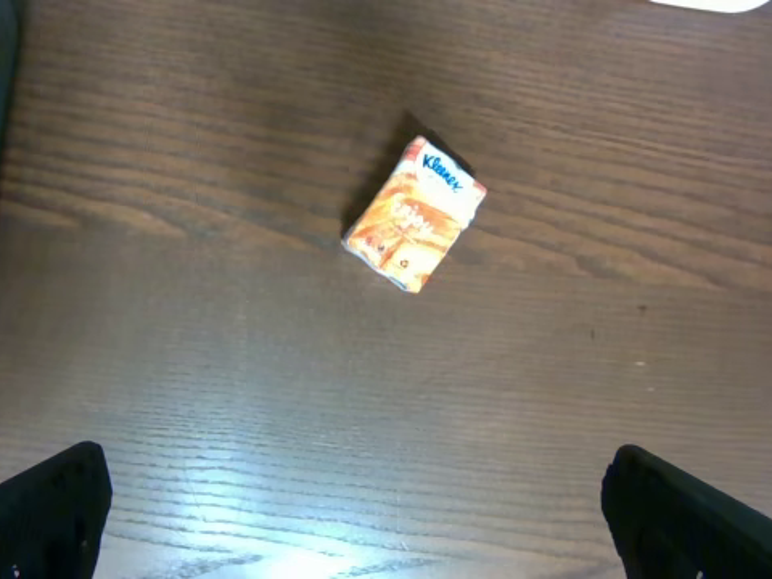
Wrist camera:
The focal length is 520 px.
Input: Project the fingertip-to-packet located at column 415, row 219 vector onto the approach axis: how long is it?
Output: roughly 21 cm
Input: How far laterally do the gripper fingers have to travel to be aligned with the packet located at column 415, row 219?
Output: 3 cm to the right
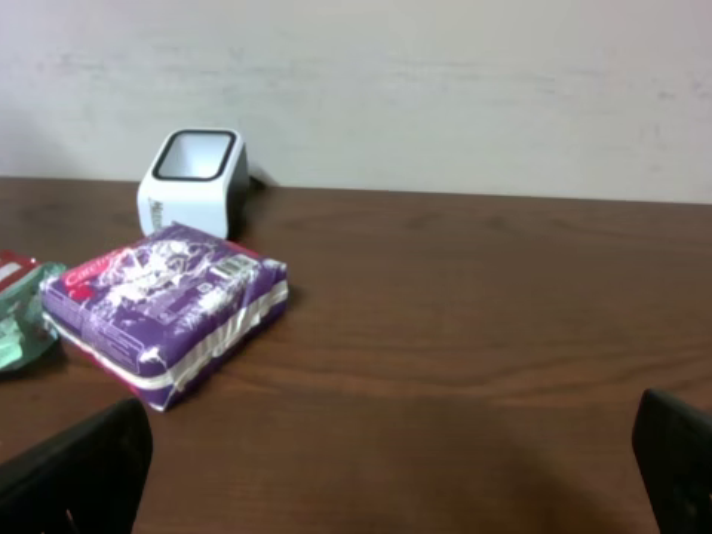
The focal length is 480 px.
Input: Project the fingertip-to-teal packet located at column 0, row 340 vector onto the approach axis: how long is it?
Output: roughly 18 cm
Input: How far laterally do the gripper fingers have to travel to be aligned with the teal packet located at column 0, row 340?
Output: 24 cm to the left
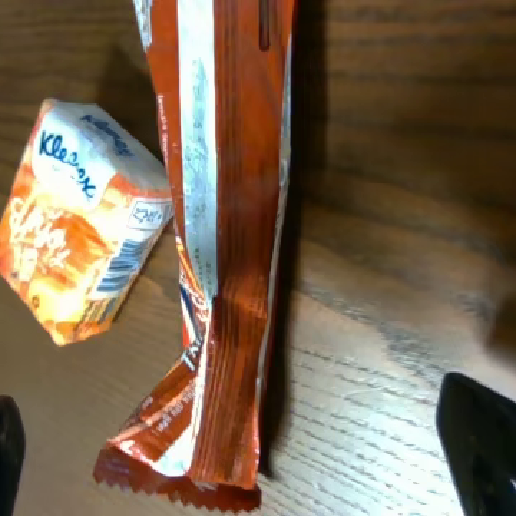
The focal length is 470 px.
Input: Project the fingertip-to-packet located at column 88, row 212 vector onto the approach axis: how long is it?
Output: roughly 6 cm
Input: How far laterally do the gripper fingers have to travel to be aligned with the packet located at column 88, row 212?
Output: 4 cm to the left
